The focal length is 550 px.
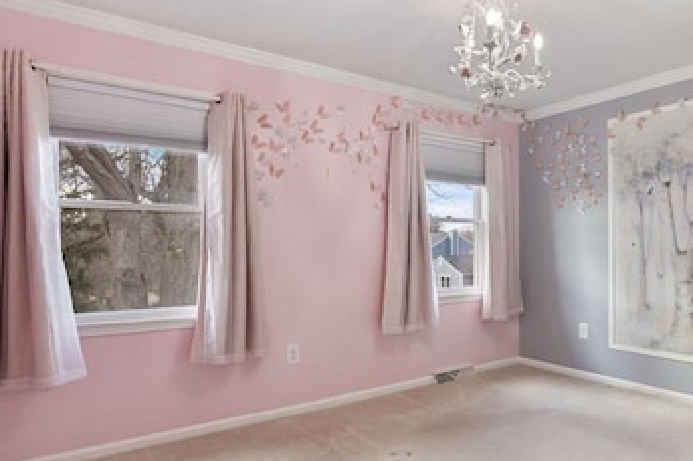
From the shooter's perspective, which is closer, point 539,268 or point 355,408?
point 355,408

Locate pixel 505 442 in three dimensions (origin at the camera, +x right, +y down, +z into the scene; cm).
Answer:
(89, 118, 293)

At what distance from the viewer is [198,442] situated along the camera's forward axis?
329 cm

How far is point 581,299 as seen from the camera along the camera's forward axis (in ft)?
13.5

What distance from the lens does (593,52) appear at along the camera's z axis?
3136 mm

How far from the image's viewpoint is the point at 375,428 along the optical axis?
3.29 meters

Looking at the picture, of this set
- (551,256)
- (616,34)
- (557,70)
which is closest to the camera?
(616,34)

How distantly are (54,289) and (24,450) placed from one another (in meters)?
0.79

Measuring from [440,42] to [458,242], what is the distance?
190cm

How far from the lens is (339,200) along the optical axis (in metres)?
3.85

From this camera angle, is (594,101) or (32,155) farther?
(594,101)

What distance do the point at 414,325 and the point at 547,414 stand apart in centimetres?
111

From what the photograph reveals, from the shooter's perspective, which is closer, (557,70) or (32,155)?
(32,155)

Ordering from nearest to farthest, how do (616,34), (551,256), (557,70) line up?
(616,34) < (557,70) < (551,256)

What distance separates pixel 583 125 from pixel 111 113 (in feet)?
10.6

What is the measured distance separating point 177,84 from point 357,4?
1.19m

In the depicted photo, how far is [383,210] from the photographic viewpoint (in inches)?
158

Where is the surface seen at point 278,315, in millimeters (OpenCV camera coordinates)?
(-393, 536, 3620)

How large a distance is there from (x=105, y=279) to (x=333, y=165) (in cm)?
149

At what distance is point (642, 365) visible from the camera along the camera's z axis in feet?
12.0

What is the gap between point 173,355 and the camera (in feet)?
11.0

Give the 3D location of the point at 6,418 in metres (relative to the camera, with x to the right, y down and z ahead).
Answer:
(-1.55, 0.88, 2.98)

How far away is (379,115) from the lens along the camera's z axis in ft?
13.1
